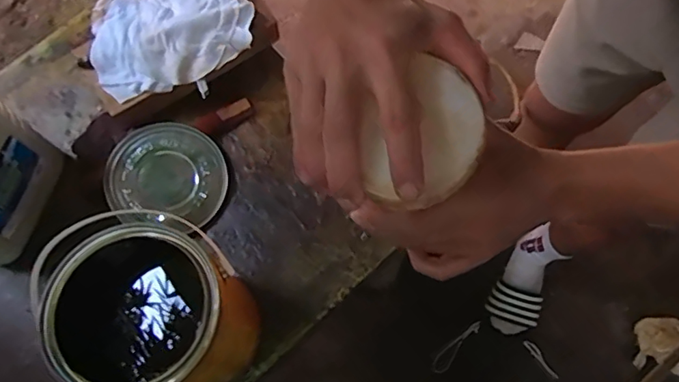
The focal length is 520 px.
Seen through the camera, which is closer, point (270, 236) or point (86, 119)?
point (270, 236)

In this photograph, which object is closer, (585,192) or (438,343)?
(585,192)

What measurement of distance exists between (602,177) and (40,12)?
1.65 m

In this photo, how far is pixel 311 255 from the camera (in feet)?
2.29

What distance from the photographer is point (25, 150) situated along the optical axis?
66.8cm

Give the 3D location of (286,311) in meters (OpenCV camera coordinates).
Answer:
(-0.069, 0.157, 0.677)

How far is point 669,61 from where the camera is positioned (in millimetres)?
518

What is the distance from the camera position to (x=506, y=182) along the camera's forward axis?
37.9cm

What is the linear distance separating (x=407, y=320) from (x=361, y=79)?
93.8cm

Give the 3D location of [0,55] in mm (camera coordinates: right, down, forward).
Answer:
(-939, -373, 1512)

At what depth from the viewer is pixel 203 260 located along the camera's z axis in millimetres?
523

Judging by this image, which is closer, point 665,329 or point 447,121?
point 447,121

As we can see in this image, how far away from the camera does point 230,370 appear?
2.139 ft

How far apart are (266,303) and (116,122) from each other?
0.35m

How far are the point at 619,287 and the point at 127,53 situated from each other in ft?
3.66

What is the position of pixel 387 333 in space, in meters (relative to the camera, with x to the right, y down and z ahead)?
(0.107, 0.318, 1.150)

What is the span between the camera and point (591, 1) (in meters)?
0.57

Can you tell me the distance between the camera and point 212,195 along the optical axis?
729 mm

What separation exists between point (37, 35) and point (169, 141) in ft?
3.62

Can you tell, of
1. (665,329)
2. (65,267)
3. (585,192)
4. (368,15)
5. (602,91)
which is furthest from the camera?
(665,329)

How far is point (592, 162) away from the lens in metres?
0.37

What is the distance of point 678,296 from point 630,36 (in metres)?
0.85

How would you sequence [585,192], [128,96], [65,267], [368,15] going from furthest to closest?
[128,96] → [65,267] → [585,192] → [368,15]
